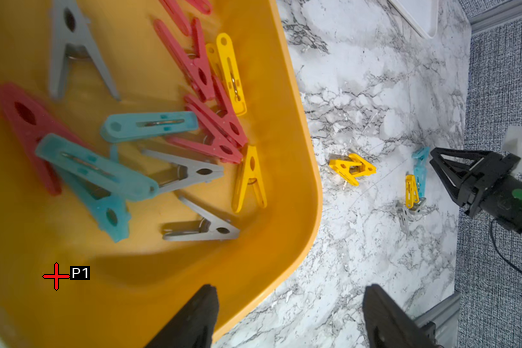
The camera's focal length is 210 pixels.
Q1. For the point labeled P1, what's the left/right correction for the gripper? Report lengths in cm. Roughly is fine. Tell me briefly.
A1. From here, 12 cm left.

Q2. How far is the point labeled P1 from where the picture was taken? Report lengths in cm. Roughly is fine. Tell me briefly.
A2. 11 cm or so.

